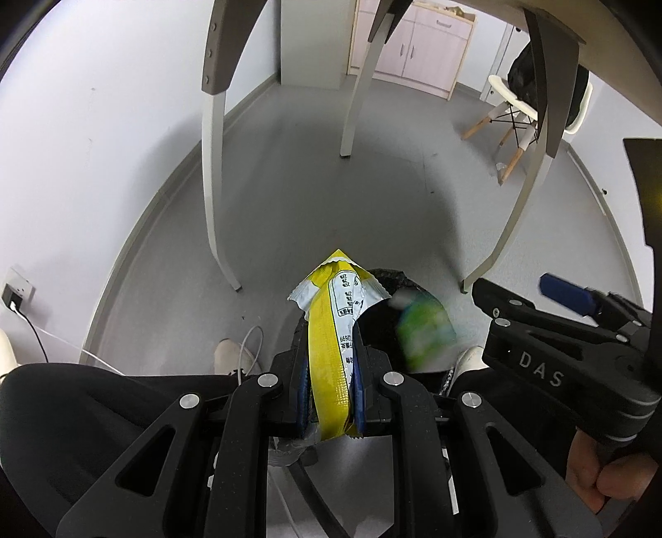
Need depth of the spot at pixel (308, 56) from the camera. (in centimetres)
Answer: I'd estimate 109 cm.
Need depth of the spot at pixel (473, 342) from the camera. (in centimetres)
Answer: I'd estimate 62 cm.
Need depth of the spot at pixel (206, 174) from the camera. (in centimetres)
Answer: I'd estimate 35 cm.
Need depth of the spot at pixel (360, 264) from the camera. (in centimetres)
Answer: I'd estimate 71 cm.
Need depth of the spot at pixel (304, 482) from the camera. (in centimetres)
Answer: I'd estimate 36 cm.
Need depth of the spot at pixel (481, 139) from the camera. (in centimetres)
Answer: I'd estimate 118 cm.
